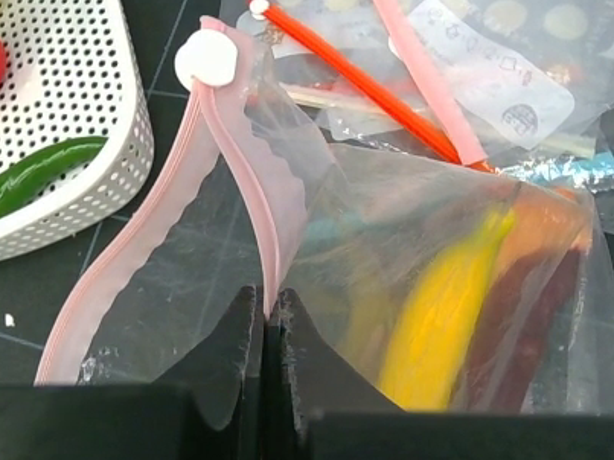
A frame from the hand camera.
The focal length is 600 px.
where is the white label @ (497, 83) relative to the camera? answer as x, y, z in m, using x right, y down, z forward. 0.149, -0.102, 0.402
